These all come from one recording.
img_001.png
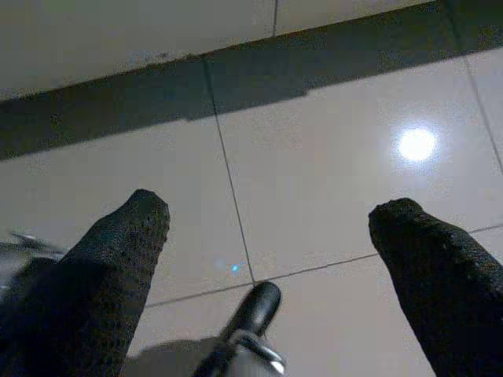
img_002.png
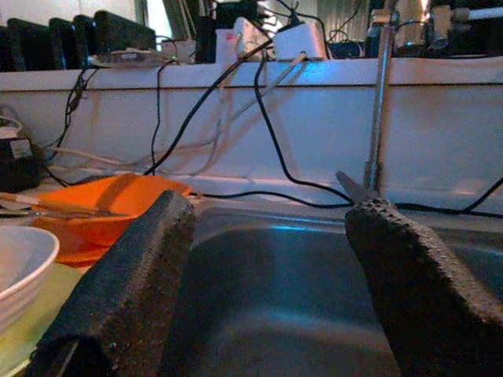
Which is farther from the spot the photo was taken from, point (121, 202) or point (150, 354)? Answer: point (121, 202)
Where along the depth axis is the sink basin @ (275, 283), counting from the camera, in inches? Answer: around 19.0 in
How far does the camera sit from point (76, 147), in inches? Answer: around 25.5 in
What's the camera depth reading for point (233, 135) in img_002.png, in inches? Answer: around 21.2 in
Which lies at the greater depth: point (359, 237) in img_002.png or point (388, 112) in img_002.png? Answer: point (388, 112) in img_002.png
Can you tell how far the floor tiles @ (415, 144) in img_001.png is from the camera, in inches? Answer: around 26.7 in
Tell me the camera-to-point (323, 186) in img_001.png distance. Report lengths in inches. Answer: around 26.1 in
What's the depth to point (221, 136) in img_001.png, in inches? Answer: around 27.1 in
